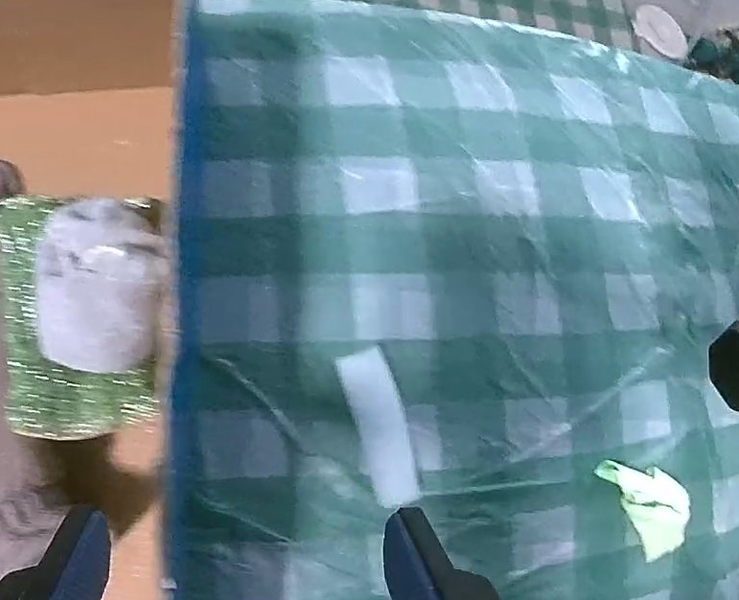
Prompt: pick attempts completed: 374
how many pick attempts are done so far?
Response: 374 pick attempts are done.

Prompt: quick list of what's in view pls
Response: A green and white checked cover, a white strip, a crumpled yellow-green piece, a sparkly green item with a whitish bundle on it, and dark gripper fingers.

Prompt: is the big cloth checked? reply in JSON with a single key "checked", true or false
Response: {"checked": true}

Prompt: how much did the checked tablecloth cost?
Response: can't tell from the photo

Prompt: How much distance separates the camera from the glittery green cloth at pixel 44,390?
Response: ~18.2 centimetres

Prompt: Of the spot at pixel 526,42 and the spot at pixel 314,197, which is a longer way from the camera?
Response: the spot at pixel 526,42

